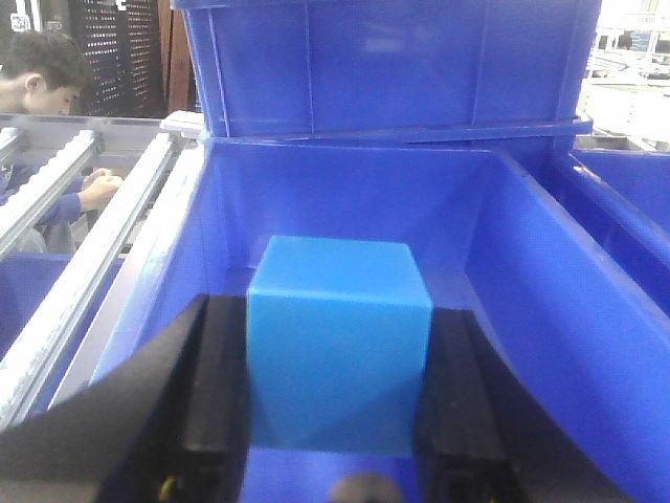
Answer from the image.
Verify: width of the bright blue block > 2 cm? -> Yep
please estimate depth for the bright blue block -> 9.8 cm
